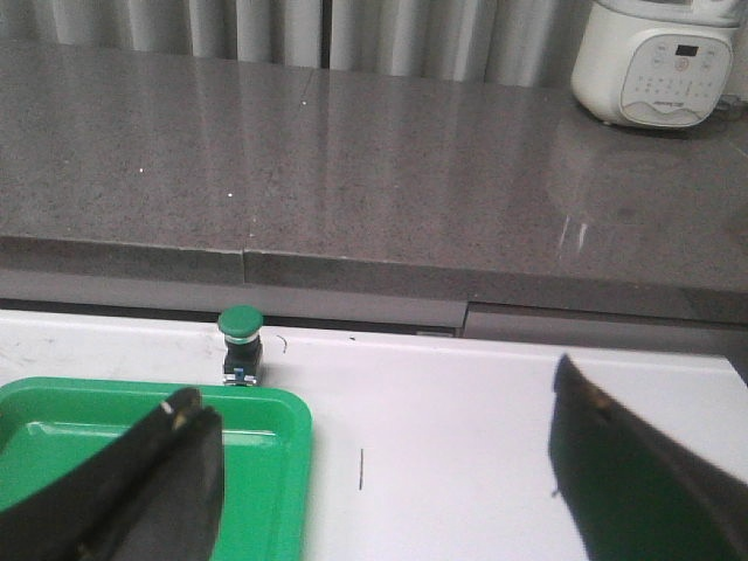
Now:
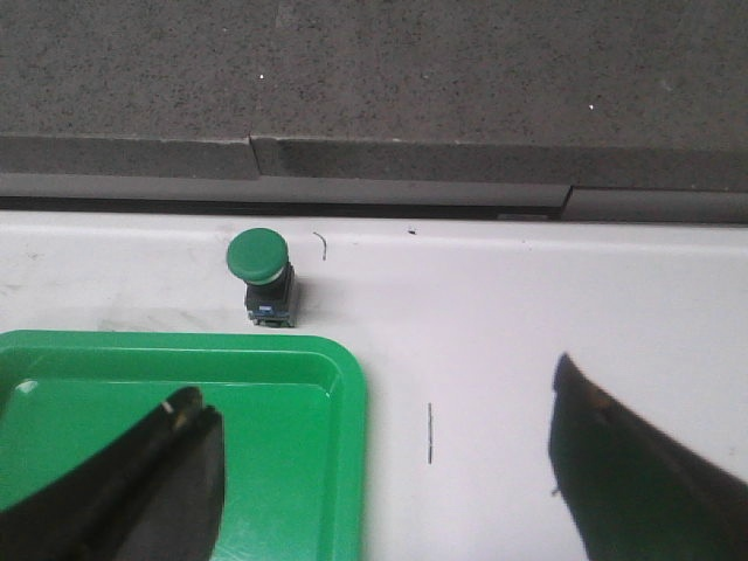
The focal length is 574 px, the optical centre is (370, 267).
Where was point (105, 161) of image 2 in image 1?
[132, 264]
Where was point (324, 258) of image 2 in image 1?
[284, 352]
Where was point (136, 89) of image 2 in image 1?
[163, 221]
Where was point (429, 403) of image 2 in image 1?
[361, 449]
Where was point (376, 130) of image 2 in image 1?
[331, 252]
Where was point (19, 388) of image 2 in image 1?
[24, 428]
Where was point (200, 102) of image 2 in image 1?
[209, 230]
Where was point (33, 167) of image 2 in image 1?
[74, 268]
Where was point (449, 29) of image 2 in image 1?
[382, 205]
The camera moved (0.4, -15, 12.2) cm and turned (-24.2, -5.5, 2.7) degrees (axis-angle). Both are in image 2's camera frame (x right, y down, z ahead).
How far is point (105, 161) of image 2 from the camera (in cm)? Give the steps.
Same point in image 1: (132, 264)
Lens distortion: small
Without the rotation = (132, 264) rotated by (24.2, 5.5, -2.7) degrees = (171, 22)
Parallax in y = 22 - 161 = -139 px
Pixels from centre = 22 - 267 = -245 px
Depth = (focal length × move down - pixels from centre × move ahead) / parallax = (574 × (-15) - (-245) × 12.2) / (-139) = (-8610 - (-2989)) / (-139) = -5621 / (-139) = 40.4 cm
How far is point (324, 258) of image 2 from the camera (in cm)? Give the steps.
Same point in image 1: (284, 352)
Lens distortion: small
Without the rotation = (284, 352) rotated by (24.2, 5.5, -2.7) degrees = (337, 108)
Parallax in y = 108 - 258 = -150 px
Pixels from centre = 108 - 267 = -159 px
Depth = (focal length × move down - pixels from centre × move ahead) / parallax = (574 × (-15) - (-159) × 12.2) / (-150) = (-8610 - (-1939.8)) / (-150) = -6670.2 / (-150) = 44.5 cm
